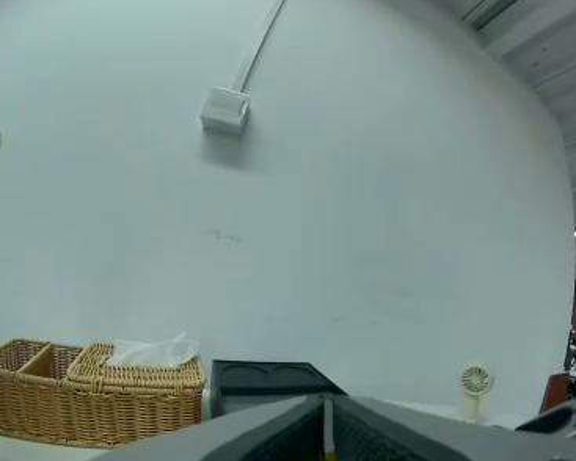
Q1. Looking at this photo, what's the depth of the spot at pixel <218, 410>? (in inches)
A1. 10.2 in.

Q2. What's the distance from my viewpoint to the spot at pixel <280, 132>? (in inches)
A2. 22.3 in.

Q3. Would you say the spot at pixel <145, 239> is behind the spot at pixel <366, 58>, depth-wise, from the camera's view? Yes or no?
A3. No.

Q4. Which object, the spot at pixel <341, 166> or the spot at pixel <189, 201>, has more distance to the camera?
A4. The spot at pixel <341, 166>.

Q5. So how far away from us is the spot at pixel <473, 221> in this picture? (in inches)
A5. 25.4 in.

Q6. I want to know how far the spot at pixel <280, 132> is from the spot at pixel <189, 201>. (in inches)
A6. 10.3 in.

